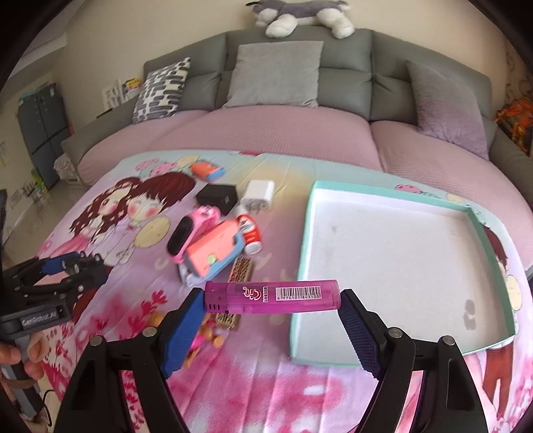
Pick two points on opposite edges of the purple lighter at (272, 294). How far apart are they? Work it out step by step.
Real size: about 1.8 cm
Endpoints: (272, 282), (272, 314)
Size in the image = 314 - 282 = 32 px
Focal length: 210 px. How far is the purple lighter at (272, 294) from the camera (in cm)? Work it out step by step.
Distance from the camera = focal length * real size / size in the image = 210 * 1.8 / 32 = 11.8 cm
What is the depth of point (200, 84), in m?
0.873
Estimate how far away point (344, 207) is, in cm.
28.0
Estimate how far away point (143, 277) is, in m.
0.225
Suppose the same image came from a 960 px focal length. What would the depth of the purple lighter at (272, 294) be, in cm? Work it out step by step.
Distance from the camera = focal length * real size / size in the image = 960 * 1.8 / 32 = 54.0 cm
